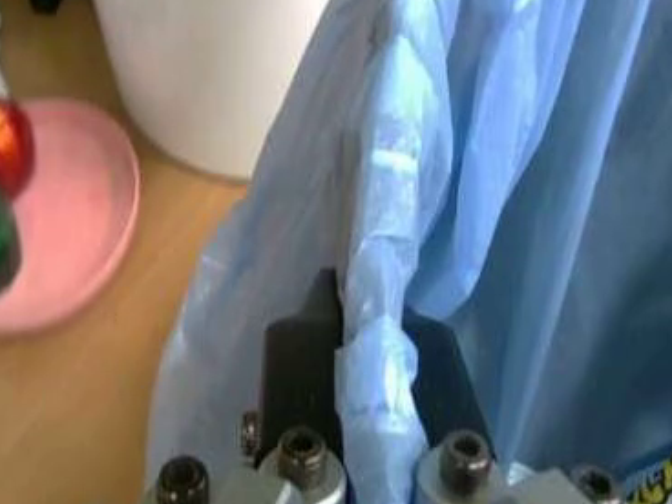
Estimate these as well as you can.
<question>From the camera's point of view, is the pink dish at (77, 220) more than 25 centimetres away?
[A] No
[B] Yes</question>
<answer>B</answer>
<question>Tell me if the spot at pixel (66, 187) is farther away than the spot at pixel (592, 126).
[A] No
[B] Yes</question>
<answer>B</answer>
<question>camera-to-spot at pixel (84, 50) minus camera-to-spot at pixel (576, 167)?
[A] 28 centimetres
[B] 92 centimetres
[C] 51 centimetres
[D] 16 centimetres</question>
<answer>C</answer>
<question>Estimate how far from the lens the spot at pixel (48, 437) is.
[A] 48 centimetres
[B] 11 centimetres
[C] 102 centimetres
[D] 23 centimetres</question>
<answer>A</answer>
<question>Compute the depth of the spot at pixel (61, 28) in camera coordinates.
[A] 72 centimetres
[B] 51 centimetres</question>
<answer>A</answer>
